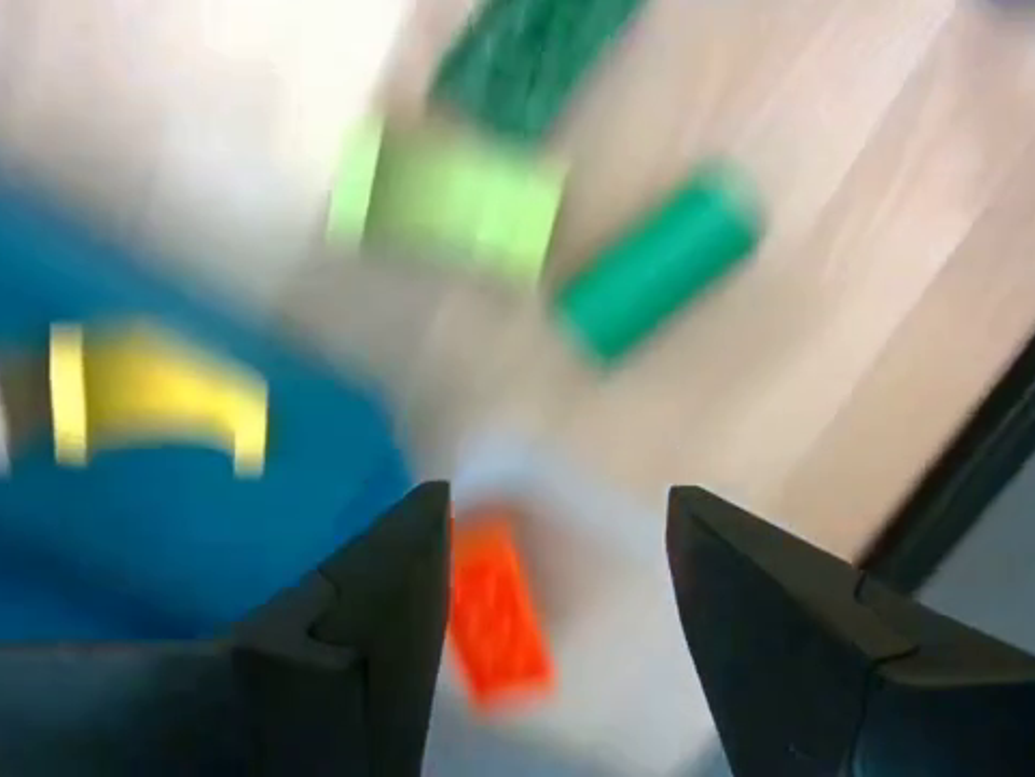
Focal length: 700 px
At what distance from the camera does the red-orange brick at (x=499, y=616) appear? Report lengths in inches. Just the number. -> 9.8
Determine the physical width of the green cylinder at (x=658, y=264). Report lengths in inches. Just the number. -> 1.1
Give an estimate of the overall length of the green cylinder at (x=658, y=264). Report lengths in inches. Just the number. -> 2.4
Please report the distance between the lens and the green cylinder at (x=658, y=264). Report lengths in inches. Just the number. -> 7.8
